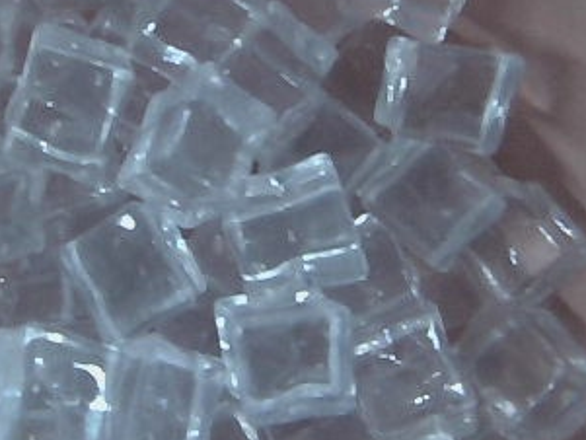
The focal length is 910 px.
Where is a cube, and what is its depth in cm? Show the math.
Pixel: (287, 345)
Endpoints: (225, 363), (351, 348)
Size in the image = sqrt((351 - 225)^2 + (363 - 348)^2) = 127 px
Real size ≈ 2.5 cm
Distance from the camera = focal length * real size / size in the image = 910 * 2.5 / 127 = 17.9 cm
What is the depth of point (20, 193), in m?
0.179
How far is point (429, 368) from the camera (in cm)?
18.8
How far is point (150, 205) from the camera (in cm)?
18.1
